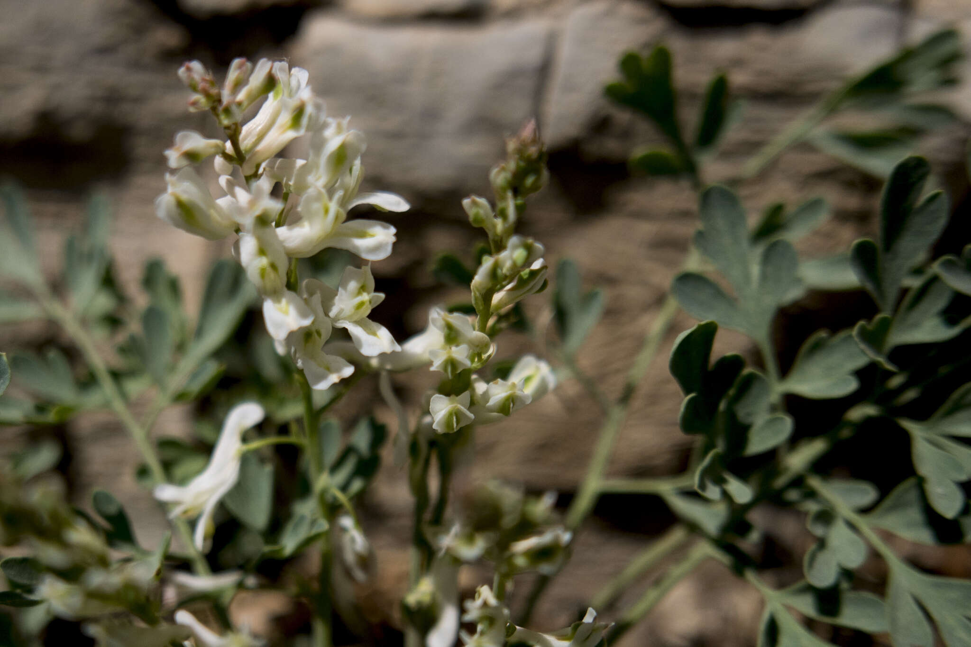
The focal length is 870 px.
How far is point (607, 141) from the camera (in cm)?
18.9
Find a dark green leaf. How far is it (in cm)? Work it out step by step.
Position in the image: (838, 607)
Endpoints: (780, 593), (885, 618)
Size in the image = √((885 - 780)² + (618 - 593)²) = 108 px
Physical size ≈ 1.6 cm
Depth = focal length × physical size / size in the image = 870 × 1.6 / 108 = 12.9 cm
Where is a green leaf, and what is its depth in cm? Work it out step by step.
Position in the image: (900, 233)
Endpoints: (875, 299), (925, 161)
Size in the image = √((925 - 875)² + (299 - 161)²) = 147 px
Physical size ≈ 2.2 cm
Depth = focal length × physical size / size in the image = 870 × 2.2 / 147 = 13.0 cm
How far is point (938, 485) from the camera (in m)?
0.123
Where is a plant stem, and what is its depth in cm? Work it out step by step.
Position in the image: (122, 415)
Endpoints: (51, 295), (211, 572)
Size in the image = √((211 - 51)² + (572 - 295)²) = 320 px
Physical size ≈ 5.8 cm
Depth = focal length × physical size / size in the image = 870 × 5.8 / 320 = 15.8 cm
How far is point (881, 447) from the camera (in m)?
0.209
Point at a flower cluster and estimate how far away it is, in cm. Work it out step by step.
Position in the image: (287, 213)
Endpoints: (196, 61), (353, 369)
Size in the image = √((353 - 196)² + (369 - 61)²) = 346 px
Physical size ≈ 4.3 cm
Depth = focal length × physical size / size in the image = 870 × 4.3 / 346 = 10.8 cm
